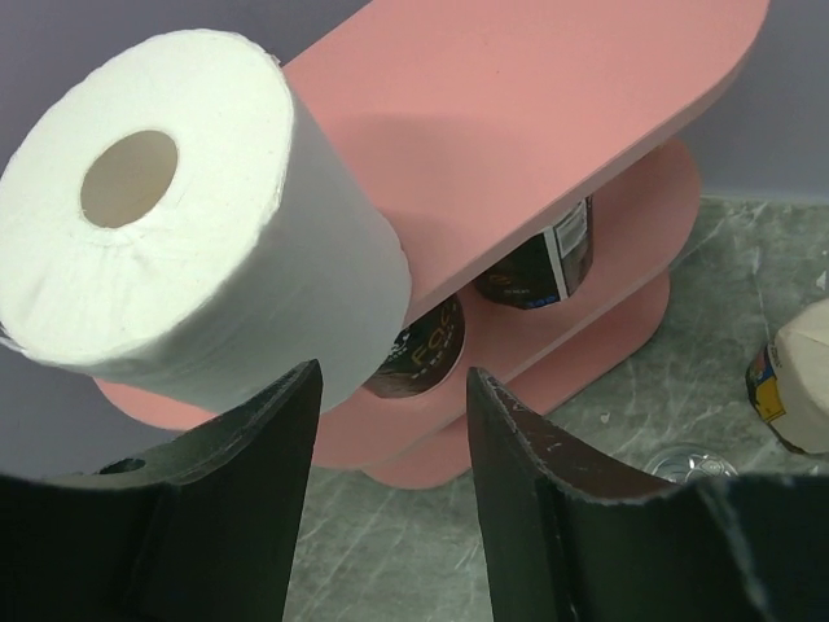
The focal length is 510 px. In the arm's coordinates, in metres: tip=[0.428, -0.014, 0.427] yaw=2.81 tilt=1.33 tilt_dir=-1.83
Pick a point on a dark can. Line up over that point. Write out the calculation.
Dark can: pixel (424, 355)
Going straight down, the gripper lands at: (434, 416)
Offset right in the image ≈ -0.031 m
Offset up in the image ≈ 0.066 m
Image right, in the arm's axes = (cos(yaw), sin(yaw)) = (cos(2.81), sin(2.81)) = (-0.946, 0.326)
Image up, in the arm's axes = (-sin(yaw), cos(yaw)) = (-0.326, -0.946)
Move = offset right × image right + offset up × image up = -0.031 × (-0.946, 0.326) + 0.066 × (-0.326, -0.946) = (0.008, -0.073) m
New position = tip + move = (0.428, -0.014) + (0.008, -0.073) = (0.436, -0.087) m
Length of the move = √(0.008² + (-0.073)²) = 0.073 m
Lined up already (within 0.02 m)? 0.073 ≥ 0.02, so no
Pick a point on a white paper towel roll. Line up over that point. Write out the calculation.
White paper towel roll: pixel (194, 249)
Going straight down, the gripper lands at: (434, 416)
Offset right in the image ≈ -0.038 m
Offset up in the image ≈ 0.020 m
Image right, in the arm's axes = (cos(yaw), sin(yaw)) = (cos(2.81), sin(2.81)) = (-0.946, 0.326)
Image up, in the arm's axes = (-sin(yaw), cos(yaw)) = (-0.326, -0.946)
Move = offset right × image right + offset up × image up = -0.038 × (-0.946, 0.326) + 0.020 × (-0.326, -0.946) = (0.029, -0.031) m
New position = tip + move = (0.428, -0.014) + (0.029, -0.031) = (0.457, -0.045) m
Length of the move = √(0.029² + (-0.031)²) = 0.042 m
Lined up already (within 0.02 m)? 0.042 ≥ 0.02, so no
